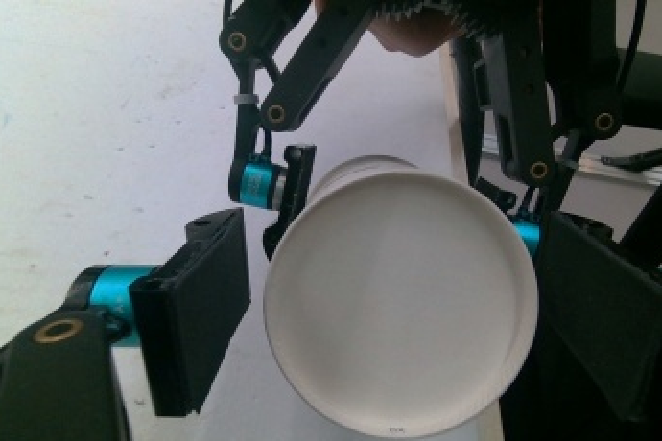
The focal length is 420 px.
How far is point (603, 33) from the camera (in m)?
0.111
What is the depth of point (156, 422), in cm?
17.7
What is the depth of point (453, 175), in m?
0.288
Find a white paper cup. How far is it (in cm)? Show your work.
Location: (401, 296)
Edges: (280, 243), (520, 363)
Size in the image = √((520 - 280)² + (363 - 243)²) = 268 px
Actual size ≈ 5.3 cm
Distance from the camera = focal length × actual size / size in the image = 420 × 5.3 / 268 = 8.3 cm
